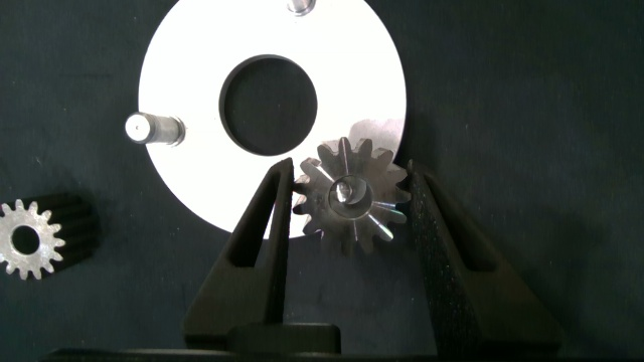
Operator: Tell me how far into the scene the spot at [565, 231] sits, measured from the camera.
Robot: Judging by eye, the spot at [565, 231] is 16.8 centimeters from the camera.
Operator: Which is the closer of the two, the spot at [28, 98] or the spot at [141, 120]?
Robot: Of the spot at [28, 98] and the spot at [141, 120], the lower depth value goes to the spot at [141, 120].
Operator: How far does the camera sit from the spot at [444, 208]?
Robot: The spot at [444, 208] has a depth from the camera of 9.8 centimeters.
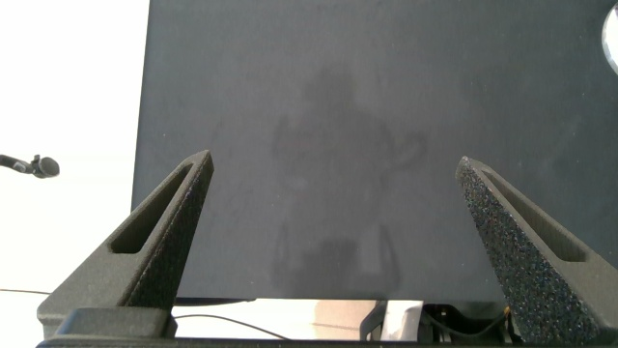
Operator: Tell me how far into the scene the spot at [130, 104] sits, measured from the camera.
Robot: Judging by eye, the spot at [130, 104] is 38.1 centimeters from the camera.
Operator: How far does the camera sit from the spot at [195, 38]?
Robot: The spot at [195, 38] has a depth from the camera of 38.5 centimeters.
